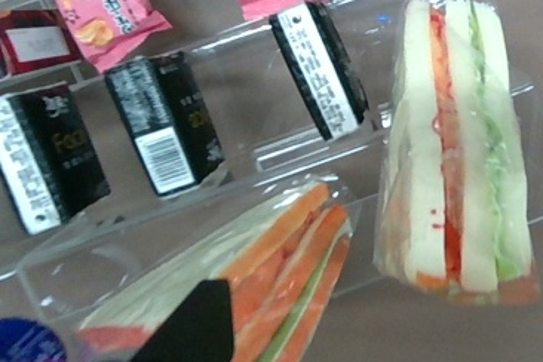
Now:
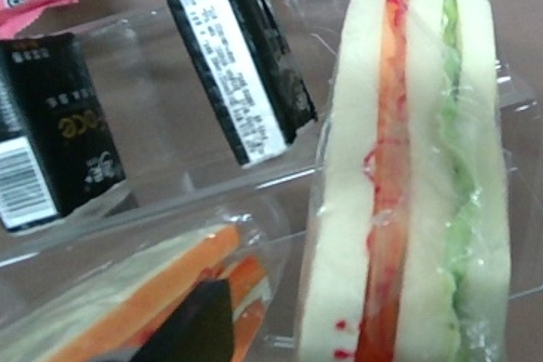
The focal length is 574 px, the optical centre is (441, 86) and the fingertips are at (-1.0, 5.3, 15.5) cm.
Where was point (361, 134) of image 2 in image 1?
[427, 106]
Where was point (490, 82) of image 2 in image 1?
[504, 71]
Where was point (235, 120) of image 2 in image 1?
[321, 108]
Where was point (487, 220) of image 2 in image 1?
[510, 155]
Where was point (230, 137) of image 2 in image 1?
[317, 120]
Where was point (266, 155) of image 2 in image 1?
[343, 132]
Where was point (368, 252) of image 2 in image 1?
[443, 174]
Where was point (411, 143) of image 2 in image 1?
[458, 111]
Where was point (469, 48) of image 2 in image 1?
[488, 49]
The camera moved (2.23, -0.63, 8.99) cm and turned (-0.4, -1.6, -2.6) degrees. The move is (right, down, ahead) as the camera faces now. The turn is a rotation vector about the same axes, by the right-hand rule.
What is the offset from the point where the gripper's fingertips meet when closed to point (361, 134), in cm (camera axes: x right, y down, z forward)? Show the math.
In image 1: (427, 106)
Lens distortion: small
Corrected for the turn = (427, 106) rotated by (0.4, 1.6, 2.6) degrees = (442, 102)
Shift in x = 442 - 361 = 81 px
Pixels from centre = 442 - 441 = 1 px
Depth = (focal length · move right - pixels from centre · move ahead) / shift = (574 · 2.23 - 1 · 8.99) / 81 = (1280.02 - 8.99) / 81 = 1271.03 / 81 = 15.7 cm
Right of the camera = (x - centre x) · depth / focal length = (361 - 441) · 15.7 / 574 = -2.2 cm
Down from the camera = (y - centre y) · depth / focal length = (134 - 86) · 15.7 / 574 = 1.3 cm
Offset = (right, down, depth) - fingertips = (-2.2, 1.3, 15.7) - (-1.0, 5.3, 15.5) = (-1.2, -4.0, 0.2) cm
Between the fingers? no
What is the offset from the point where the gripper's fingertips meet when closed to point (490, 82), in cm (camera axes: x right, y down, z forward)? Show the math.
In image 1: (504, 71)
Lens distortion: small
Corrected for the turn = (504, 71) rotated by (0.4, 1.6, 2.6) degrees = (521, 70)
Shift in x = 521 - 490 = 31 px
Pixels from centre = 521 - 441 = 80 px
Depth = (focal length · move right - pixels from centre · move ahead) / shift = (574 · 2.23 - 80 · 8.99) / 31 = (1280.02 - 719.2) / 31 = 560.82 / 31 = 18.1 cm
Right of the camera = (x - centre x) · depth / focal length = (490 - 441) · 18.1 / 574 = 1.5 cm
Down from the camera = (y - centre y) · depth / focal length = (82 - 86) · 18.1 / 574 = -0.1 cm
Offset = (right, down, depth) - fingertips = (1.5, -0.1, 18.1) - (-1.0, 5.3, 15.5) = (2.5, -5.4, 2.6) cm
Between the fingers? no
